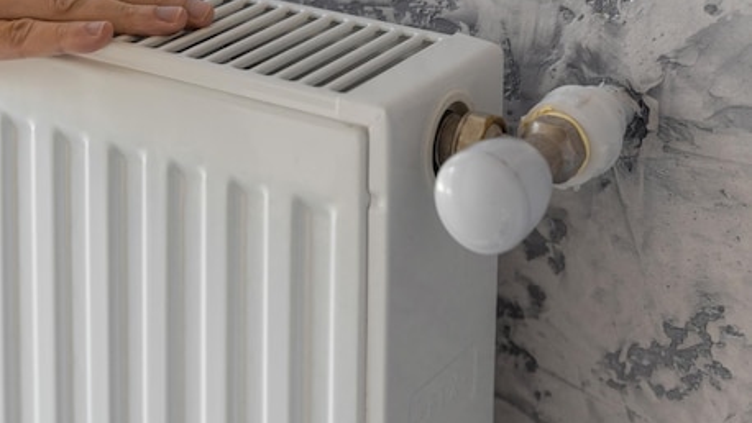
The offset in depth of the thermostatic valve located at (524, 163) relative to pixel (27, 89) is -168 millimetres.
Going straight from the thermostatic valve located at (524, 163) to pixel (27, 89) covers 301 millimetres.
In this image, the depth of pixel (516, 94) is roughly 1177 millimetres.
